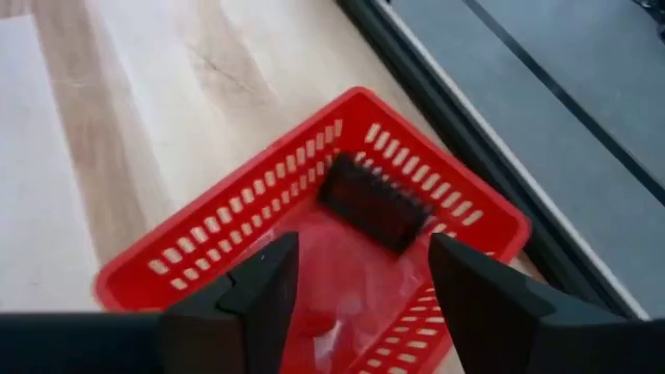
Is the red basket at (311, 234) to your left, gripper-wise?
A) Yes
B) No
A) Yes
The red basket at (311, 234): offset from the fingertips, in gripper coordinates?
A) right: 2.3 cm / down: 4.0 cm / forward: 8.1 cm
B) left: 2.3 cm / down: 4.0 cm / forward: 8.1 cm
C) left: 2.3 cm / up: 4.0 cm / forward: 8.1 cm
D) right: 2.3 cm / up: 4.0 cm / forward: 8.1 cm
B) left: 2.3 cm / down: 4.0 cm / forward: 8.1 cm
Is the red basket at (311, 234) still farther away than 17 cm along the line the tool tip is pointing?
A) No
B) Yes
A) No
